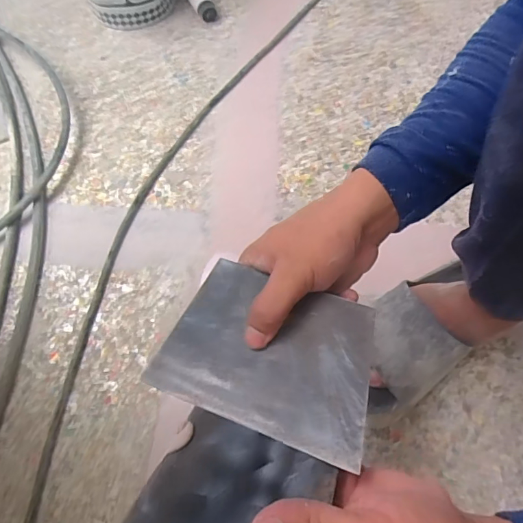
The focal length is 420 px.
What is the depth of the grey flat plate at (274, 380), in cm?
27.8
